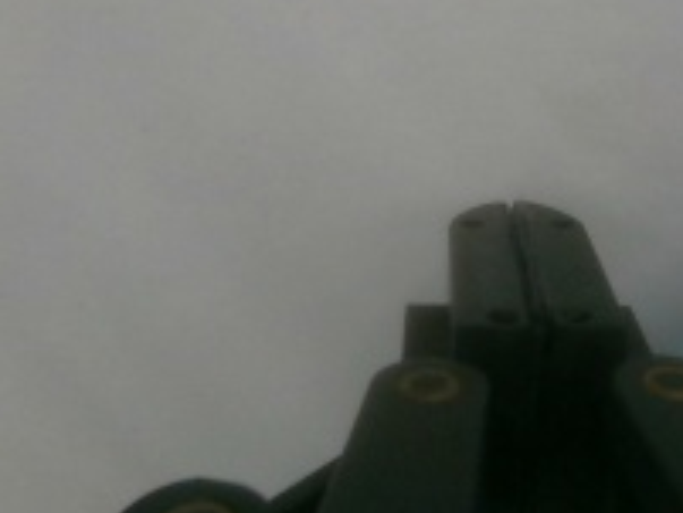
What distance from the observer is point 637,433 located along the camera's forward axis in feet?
0.210

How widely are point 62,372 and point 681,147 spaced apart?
0.138m

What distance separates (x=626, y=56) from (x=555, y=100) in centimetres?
1.6

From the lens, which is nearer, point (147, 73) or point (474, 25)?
point (474, 25)

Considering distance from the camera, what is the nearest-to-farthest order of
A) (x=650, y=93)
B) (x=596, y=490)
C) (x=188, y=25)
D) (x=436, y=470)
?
(x=436, y=470) < (x=596, y=490) < (x=650, y=93) < (x=188, y=25)

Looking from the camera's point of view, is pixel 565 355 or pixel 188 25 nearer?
pixel 565 355

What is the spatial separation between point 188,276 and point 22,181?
4.4cm

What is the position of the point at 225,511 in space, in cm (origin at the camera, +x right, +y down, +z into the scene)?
(-0.9, 2.0, 6.2)

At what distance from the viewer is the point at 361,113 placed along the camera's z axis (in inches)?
5.80

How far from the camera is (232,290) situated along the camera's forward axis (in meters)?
0.158

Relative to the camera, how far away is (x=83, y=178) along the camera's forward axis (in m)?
0.166

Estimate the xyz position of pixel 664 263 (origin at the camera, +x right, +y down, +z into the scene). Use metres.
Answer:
(0.061, 0.001, 0.133)

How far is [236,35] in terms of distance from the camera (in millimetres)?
154

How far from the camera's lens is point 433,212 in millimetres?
145

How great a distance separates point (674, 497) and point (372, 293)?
96mm

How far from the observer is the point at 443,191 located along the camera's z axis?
5.67 inches

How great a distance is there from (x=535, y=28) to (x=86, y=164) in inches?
3.87

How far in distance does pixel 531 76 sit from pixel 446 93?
0.017 metres

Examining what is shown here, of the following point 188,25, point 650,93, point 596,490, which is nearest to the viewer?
point 596,490

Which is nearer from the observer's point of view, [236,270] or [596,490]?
[596,490]

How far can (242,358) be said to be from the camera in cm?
15.9

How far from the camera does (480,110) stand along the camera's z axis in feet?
0.461

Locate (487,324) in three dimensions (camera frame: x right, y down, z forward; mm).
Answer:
(16, 7, 80)
